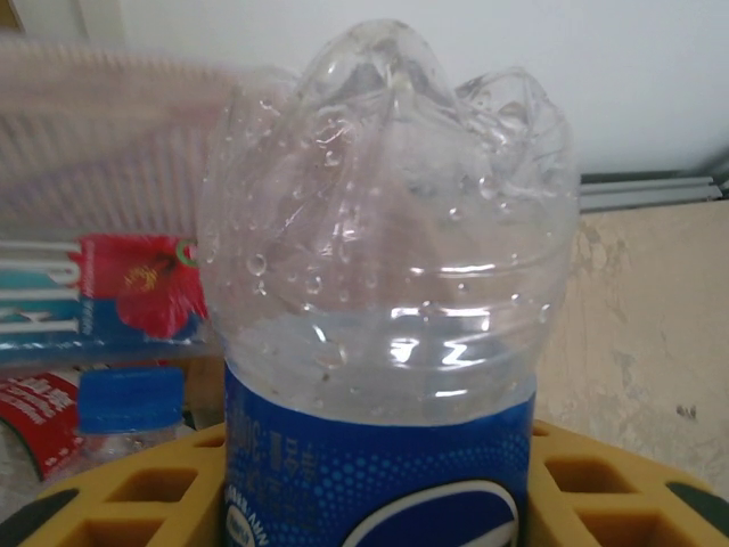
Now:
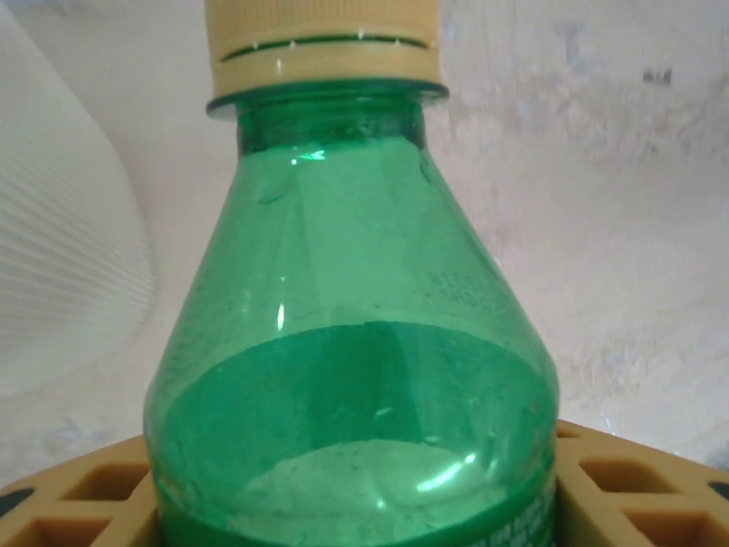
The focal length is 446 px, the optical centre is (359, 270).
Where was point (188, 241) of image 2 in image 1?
hidden
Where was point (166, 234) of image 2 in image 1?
hidden
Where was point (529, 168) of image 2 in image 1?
hidden
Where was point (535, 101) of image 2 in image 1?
[602, 420]
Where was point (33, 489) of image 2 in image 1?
on the gripper
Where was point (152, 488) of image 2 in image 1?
on the gripper
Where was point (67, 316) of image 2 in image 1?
out of view
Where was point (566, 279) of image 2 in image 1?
out of view
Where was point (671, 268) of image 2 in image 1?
out of view
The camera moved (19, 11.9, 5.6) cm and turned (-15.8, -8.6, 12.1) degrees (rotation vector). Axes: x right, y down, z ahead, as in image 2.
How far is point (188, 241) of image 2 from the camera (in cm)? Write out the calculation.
Same point in image 1: hidden, so can't triangulate
Estimated depth ≈ 34.4 cm
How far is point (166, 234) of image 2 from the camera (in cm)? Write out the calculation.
Same point in image 1: hidden, so can't triangulate
Estimated depth ≈ 34.3 cm
